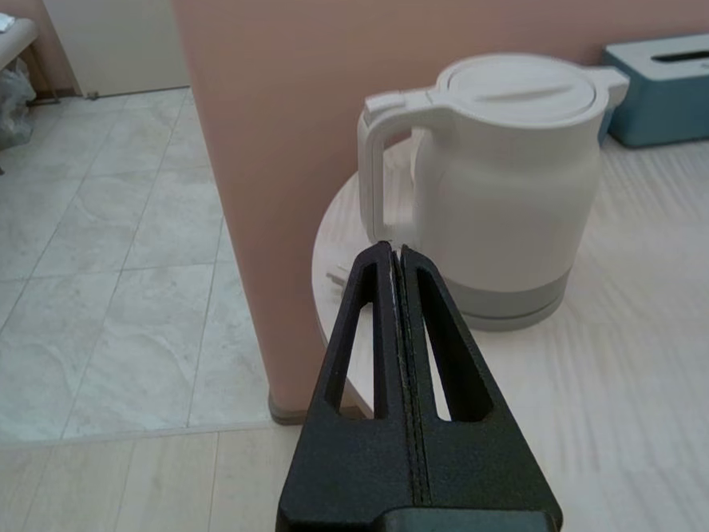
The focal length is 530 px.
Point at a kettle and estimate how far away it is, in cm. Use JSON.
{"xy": [508, 114], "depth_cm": 33.9}
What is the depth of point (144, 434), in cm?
121.7
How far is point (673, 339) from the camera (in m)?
0.431
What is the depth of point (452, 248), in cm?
40.2
